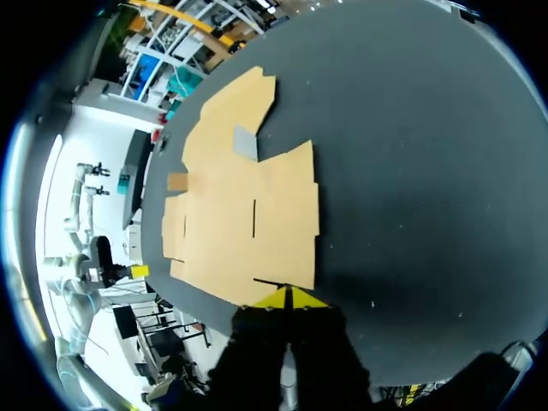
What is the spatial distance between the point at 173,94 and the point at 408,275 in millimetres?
3555

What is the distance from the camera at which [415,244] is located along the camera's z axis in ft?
0.371

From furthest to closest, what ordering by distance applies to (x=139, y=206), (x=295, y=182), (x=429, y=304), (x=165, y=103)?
(x=165, y=103) → (x=139, y=206) → (x=295, y=182) → (x=429, y=304)

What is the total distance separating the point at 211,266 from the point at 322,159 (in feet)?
0.700

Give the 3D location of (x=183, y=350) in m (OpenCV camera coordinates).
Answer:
(-1.608, 2.033, 1.896)

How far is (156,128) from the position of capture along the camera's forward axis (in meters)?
2.457

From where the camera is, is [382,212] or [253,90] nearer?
[382,212]

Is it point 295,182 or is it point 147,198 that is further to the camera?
point 147,198

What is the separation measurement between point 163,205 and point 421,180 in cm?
54.4

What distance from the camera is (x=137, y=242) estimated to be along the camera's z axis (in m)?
1.955

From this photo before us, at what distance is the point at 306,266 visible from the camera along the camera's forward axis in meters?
0.159

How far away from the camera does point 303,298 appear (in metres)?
0.090

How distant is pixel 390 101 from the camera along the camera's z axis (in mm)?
127

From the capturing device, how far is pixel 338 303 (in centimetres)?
14.3

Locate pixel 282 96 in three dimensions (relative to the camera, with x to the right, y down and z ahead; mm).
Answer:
(-6, -170, 203)

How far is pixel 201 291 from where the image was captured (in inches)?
10.49

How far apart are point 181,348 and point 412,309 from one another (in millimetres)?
3075

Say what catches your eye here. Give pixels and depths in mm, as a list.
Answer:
- cardboard (241,223): 217 mm
